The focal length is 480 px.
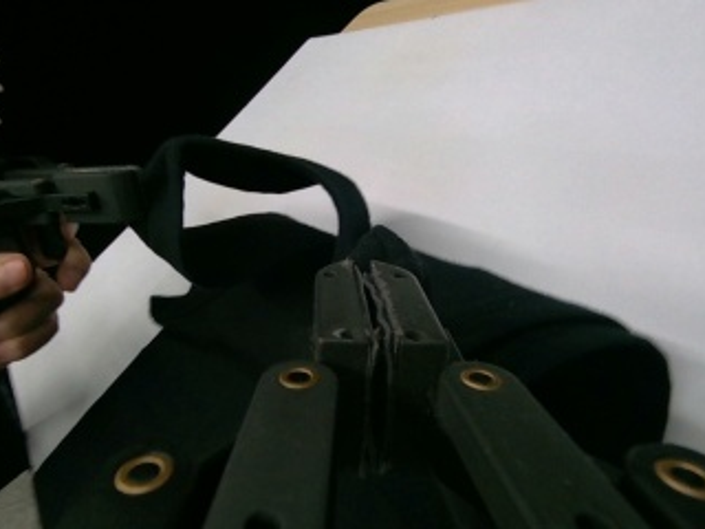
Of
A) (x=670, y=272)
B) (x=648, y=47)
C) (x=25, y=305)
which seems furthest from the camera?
(x=648, y=47)

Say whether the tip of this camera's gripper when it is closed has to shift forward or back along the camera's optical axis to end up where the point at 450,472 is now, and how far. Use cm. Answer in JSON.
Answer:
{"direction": "back", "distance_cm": 5.0}

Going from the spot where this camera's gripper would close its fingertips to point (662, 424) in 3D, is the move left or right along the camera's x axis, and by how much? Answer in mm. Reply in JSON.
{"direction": "right", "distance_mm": 96}

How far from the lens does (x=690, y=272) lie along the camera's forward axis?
191 mm

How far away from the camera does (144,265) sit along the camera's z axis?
1.429 ft

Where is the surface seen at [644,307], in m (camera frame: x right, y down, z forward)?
(0.110, 0.016, 0.191)

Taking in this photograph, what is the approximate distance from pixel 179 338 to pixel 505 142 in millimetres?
246

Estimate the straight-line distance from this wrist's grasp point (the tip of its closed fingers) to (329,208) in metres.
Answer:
0.23

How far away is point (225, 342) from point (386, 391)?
0.760 feet

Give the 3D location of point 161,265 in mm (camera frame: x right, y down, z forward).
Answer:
(-171, 1, 416)

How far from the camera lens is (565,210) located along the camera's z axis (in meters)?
0.24

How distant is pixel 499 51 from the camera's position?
0.36m

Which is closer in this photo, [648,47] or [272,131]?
[648,47]

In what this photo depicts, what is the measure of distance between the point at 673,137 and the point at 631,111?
0.102 ft

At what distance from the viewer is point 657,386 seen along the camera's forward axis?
0.15 m

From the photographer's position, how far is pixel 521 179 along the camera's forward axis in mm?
265

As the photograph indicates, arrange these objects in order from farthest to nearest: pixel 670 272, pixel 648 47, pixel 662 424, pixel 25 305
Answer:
pixel 648 47 > pixel 25 305 > pixel 670 272 > pixel 662 424

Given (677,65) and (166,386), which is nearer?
(677,65)

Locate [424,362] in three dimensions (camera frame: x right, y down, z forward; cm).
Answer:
(1.1, 1.5, 7.7)

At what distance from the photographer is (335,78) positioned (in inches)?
19.02

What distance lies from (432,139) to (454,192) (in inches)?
2.46

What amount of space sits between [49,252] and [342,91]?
12.01 inches

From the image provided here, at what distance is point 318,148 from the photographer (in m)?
0.41

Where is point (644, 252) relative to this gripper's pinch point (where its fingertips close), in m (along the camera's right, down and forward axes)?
(0.119, -0.011, 0.092)

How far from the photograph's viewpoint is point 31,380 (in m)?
0.41

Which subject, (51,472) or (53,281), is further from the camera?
(51,472)

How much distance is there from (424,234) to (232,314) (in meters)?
0.13
